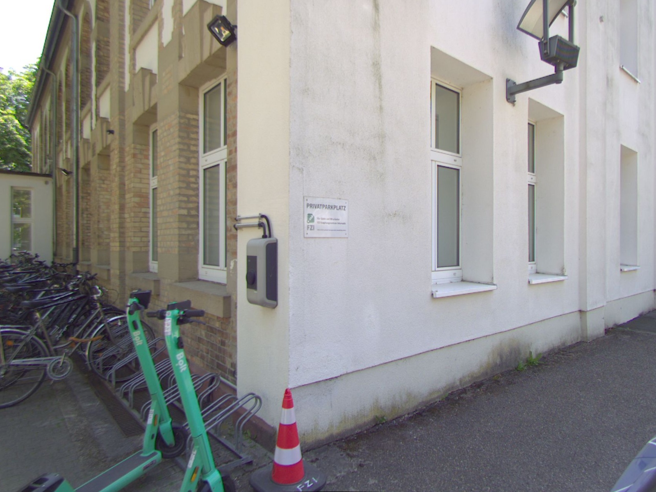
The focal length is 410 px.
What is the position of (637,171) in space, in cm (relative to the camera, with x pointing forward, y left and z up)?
(820, -633, 146)

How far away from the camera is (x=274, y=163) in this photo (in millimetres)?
2968

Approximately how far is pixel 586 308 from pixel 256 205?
5.51 metres

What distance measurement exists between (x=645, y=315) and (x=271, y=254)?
8.79 m

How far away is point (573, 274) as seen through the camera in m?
5.90

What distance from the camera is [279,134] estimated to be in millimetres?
2916

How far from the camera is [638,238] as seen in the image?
322 inches

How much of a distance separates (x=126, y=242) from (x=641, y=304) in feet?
32.6

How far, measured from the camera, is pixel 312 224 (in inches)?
116

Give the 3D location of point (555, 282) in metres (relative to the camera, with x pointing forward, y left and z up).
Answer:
(5.57, -3.14, -0.48)

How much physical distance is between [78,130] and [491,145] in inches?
411

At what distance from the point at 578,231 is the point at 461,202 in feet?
8.29

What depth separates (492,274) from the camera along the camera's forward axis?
15.0 ft

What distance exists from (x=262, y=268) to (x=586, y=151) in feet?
18.8

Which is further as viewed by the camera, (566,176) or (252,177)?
(566,176)

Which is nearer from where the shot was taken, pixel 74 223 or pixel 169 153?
pixel 169 153

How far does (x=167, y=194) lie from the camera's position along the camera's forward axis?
514 centimetres

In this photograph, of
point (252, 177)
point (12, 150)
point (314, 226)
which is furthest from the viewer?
point (12, 150)

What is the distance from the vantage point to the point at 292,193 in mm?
2810

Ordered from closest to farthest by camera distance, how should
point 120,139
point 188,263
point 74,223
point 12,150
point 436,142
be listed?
point 436,142
point 188,263
point 120,139
point 74,223
point 12,150

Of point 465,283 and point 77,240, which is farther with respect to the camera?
point 77,240

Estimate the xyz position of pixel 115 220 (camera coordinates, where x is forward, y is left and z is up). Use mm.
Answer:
(6987, 3623, 421)

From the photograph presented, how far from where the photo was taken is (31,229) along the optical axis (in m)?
14.3
